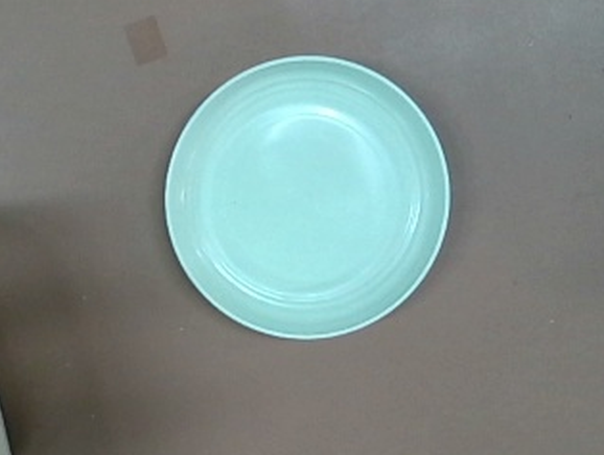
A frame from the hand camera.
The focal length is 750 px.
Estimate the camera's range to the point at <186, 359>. 56.2 cm
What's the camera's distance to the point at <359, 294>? 54.9 cm
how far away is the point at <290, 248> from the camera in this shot 54.7 cm
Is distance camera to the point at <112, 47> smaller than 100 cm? yes
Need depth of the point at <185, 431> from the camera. 56.9 cm
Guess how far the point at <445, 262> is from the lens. 56.4 cm
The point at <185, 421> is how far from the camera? 56.8 cm
